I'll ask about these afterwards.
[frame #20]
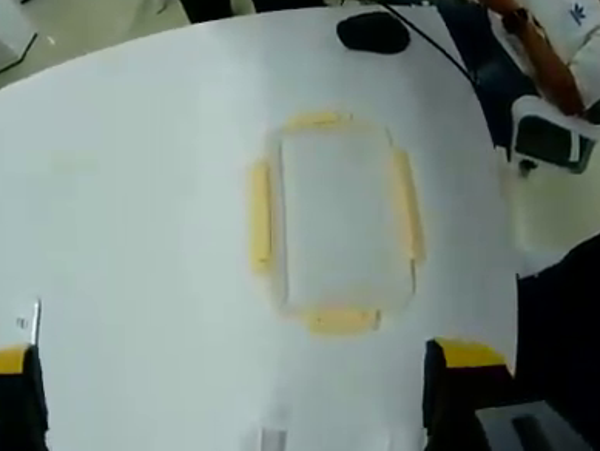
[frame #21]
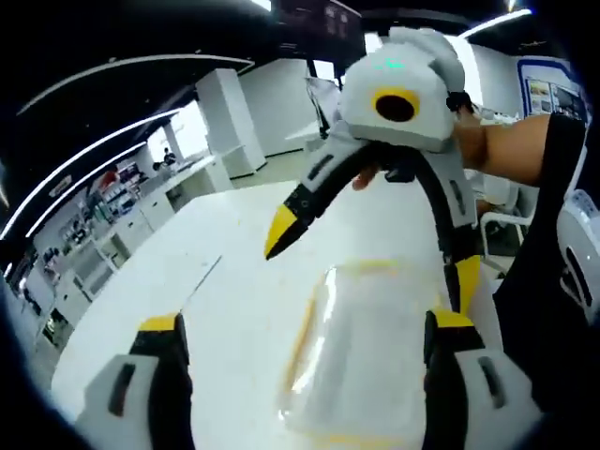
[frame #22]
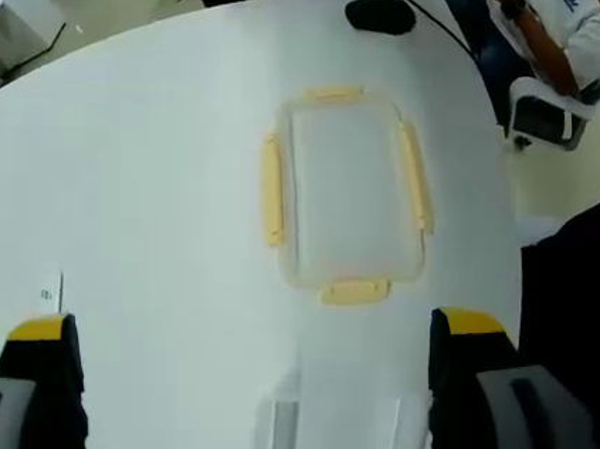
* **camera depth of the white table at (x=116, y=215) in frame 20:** 13.4 in
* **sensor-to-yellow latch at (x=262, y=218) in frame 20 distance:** 12.7 in
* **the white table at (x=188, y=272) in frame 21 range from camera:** 17.3 in
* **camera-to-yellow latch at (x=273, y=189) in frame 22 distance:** 11.8 in
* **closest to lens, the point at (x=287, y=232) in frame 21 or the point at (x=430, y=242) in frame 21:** the point at (x=287, y=232) in frame 21
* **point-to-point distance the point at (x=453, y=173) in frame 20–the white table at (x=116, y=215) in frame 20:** 15.2 in
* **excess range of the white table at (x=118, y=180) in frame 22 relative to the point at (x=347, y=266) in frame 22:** 1.9 in
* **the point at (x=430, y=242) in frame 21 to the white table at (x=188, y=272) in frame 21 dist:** 22.1 in
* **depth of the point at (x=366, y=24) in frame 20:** 14.4 in
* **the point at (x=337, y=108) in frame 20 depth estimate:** 14.0 in
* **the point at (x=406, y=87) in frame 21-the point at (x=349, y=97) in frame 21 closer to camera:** the point at (x=406, y=87) in frame 21
